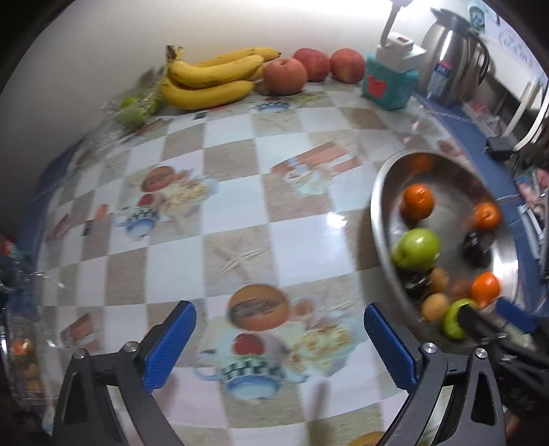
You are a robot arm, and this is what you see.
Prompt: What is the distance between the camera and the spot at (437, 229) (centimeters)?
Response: Approximately 19.0 cm

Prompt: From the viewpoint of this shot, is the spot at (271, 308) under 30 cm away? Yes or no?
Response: Yes

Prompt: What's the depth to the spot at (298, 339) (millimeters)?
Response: Approximately 158 mm

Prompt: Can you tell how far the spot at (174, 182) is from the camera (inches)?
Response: Approximately 8.9 in

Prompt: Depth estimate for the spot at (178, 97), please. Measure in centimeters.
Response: Approximately 26.2 cm

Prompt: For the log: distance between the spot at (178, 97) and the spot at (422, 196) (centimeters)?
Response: Approximately 37.7 cm

